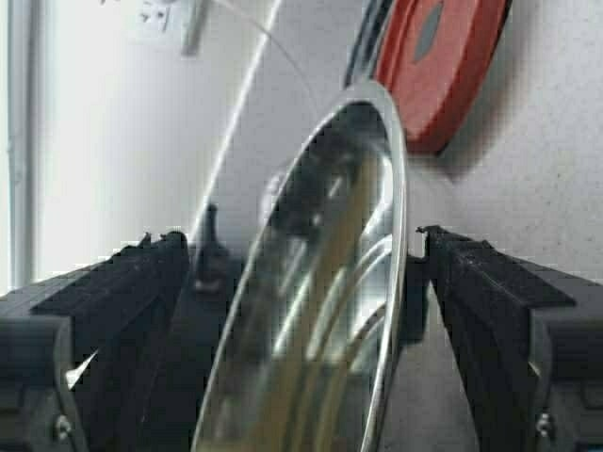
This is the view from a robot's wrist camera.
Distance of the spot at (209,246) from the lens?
633 mm.
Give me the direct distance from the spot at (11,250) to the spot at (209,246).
272 mm.
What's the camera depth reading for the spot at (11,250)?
723 mm.
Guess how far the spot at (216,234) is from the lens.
659 mm.
